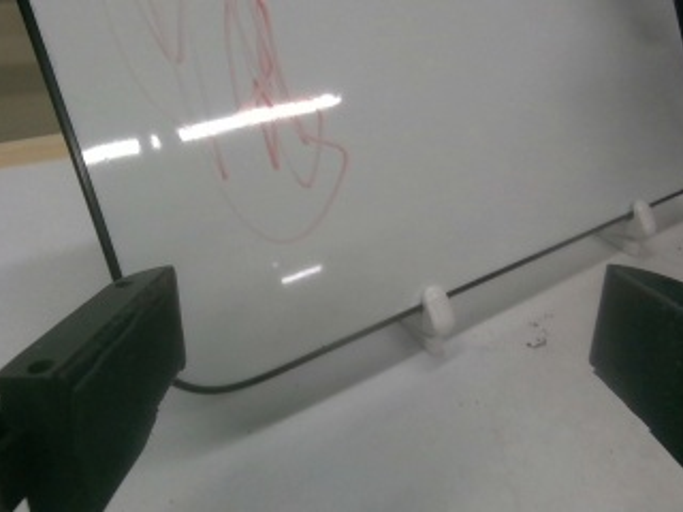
1. Looking at this photo, would you say the spot at (71, 97) is nearer to the camera than the spot at (65, 240)?
yes
2. Can you measure the spot at (346, 331) to the spot at (182, 97) in inches? Tell me briefly.
About 4.5 inches.
3. Give me the depth of the spot at (182, 97). I need it in inches. Answer in a sentence.
Its depth is about 7.0 inches.
4. For this image, determine the depth of the spot at (677, 491). I need it in inches. Tell me briefly.
7.2 inches.
5. Quick one: the spot at (346, 331) nearer the lens than the spot at (632, 94)?
yes
6. Please report the distance between the lens and the spot at (208, 167). I need it in inches. Tell me briefly.
Estimated at 7.1 inches.
